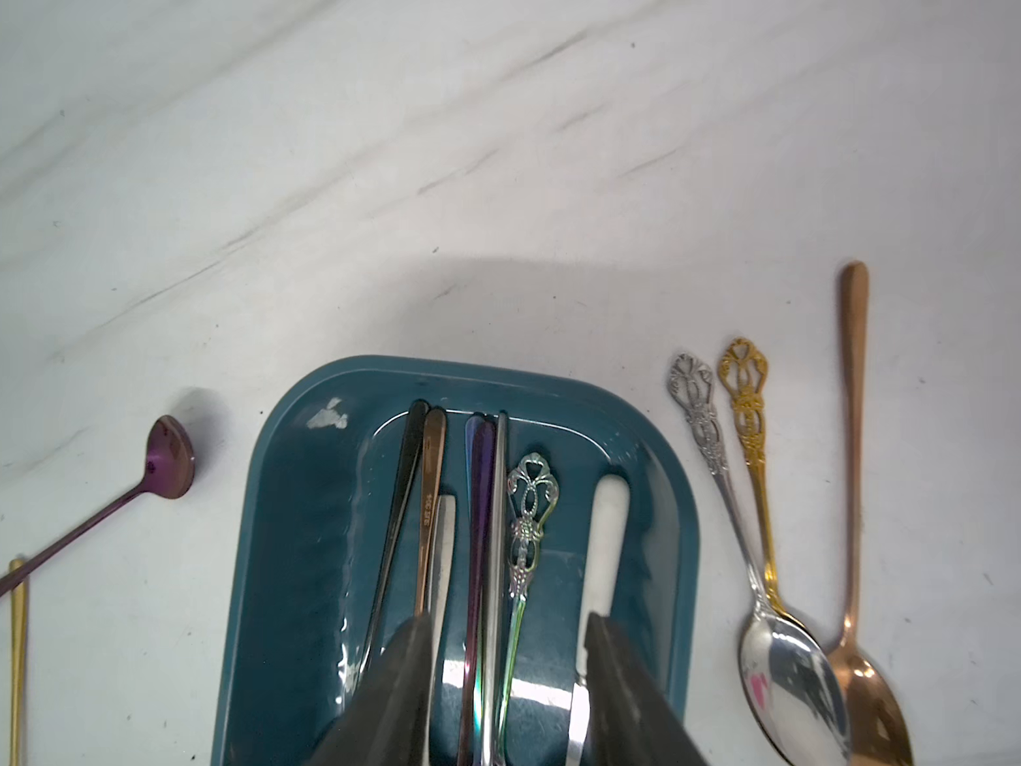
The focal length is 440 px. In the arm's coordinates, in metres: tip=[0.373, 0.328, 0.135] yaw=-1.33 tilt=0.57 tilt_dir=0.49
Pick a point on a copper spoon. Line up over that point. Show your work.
Copper spoon: pixel (169, 450)
Where the gripper would land: (547, 528)
Offset right in the image ≈ -0.197 m
Offset up in the image ≈ 0.032 m
Image right, in the arm's axes = (cos(yaw), sin(yaw)) = (cos(-1.33), sin(-1.33)) = (0.238, -0.971)
Image up, in the arm's axes = (-sin(yaw), cos(yaw)) = (0.971, 0.238)
Move = offset right · image right + offset up · image up = -0.197 · (0.238, -0.971) + 0.032 · (0.971, 0.238) = (-0.016, 0.199) m
New position = tip + move = (0.373, 0.328) + (-0.016, 0.199) = (0.357, 0.527) m
Length of the move = √((-0.016)² + 0.199²) = 0.200 m
Already lined up (within 0.02 m)? 0.200 ≥ 0.02, so no
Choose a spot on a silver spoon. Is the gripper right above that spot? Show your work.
Silver spoon: pixel (787, 676)
Where the gripper would land: (547, 528)
Offset right in the image ≈ 0.099 m
Offset up in the image ≈ -0.049 m
Image right, in the arm's axes = (cos(yaw), sin(yaw)) = (cos(-1.33), sin(-1.33)) = (0.238, -0.971)
Image up, in the arm's axes = (-sin(yaw), cos(yaw)) = (0.971, 0.238)
Move = offset right · image right + offset up · image up = 0.099 · (0.238, -0.971) + (-0.049) · (0.971, 0.238) = (-0.024, -0.108) m
New position = tip + move = (0.373, 0.328) + (-0.024, -0.108) = (0.349, 0.220) m
Length of the move = √((-0.024)² + (-0.108)²) = 0.111 m
Lined up (within 0.02 m)? 0.111 ≥ 0.02, so no
